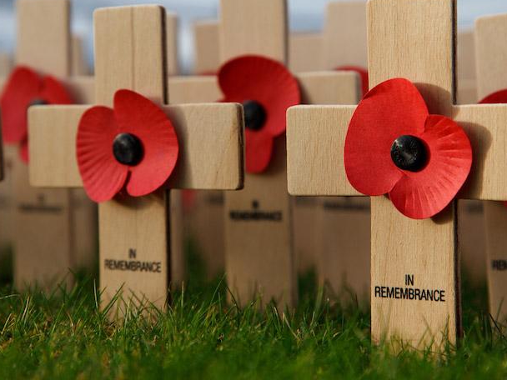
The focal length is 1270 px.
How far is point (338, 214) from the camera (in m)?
0.490
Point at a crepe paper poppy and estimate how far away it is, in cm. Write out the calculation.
Pixel: (405, 150)
Endpoints: (362, 100), (449, 202)
Span in the image = sqrt((449 - 362)^2 + (202 - 100)^2) = 134 px
Actual span: about 3.9 cm
Depth = focal length * actual span / span in the image = 1270 * 3.9 / 134 = 37.0 cm
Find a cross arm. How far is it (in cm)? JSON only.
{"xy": [482, 123], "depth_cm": 36.1}
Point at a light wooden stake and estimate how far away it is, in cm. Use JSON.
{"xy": [490, 177], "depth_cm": 35.9}
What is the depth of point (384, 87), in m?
0.369
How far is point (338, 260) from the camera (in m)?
0.488
